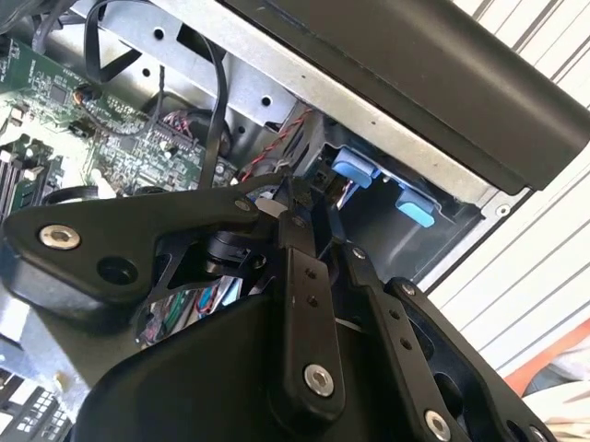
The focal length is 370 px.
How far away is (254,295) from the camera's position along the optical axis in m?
0.088

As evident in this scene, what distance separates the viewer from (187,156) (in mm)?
289

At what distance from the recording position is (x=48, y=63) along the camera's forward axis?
26.2cm

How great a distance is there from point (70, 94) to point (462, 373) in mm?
308

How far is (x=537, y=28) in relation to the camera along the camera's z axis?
0.254 m

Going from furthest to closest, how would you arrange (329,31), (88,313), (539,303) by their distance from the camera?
(539,303), (329,31), (88,313)

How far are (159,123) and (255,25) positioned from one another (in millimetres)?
185

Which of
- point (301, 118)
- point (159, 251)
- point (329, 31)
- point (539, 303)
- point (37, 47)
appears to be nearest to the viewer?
point (159, 251)

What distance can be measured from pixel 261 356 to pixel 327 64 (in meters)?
0.089

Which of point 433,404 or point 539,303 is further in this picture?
point 539,303

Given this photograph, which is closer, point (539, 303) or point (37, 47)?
point (37, 47)

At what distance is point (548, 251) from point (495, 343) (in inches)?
4.83

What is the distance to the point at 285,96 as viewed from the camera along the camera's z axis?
188 mm

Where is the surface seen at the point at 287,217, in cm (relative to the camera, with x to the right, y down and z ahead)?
(-0.2, -0.1, 11.7)

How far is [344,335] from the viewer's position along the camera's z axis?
88 millimetres

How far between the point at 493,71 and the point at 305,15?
0.063 metres

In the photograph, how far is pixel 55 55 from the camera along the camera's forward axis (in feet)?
0.877

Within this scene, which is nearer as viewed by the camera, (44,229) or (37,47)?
(44,229)

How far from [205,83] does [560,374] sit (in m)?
0.749

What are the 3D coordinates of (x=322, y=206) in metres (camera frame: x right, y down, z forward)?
(0.011, -0.006, 0.149)

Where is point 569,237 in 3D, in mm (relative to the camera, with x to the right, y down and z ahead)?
(251, 15, 329)

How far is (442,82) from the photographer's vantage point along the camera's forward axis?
11.6 cm

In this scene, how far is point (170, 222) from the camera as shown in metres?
0.087
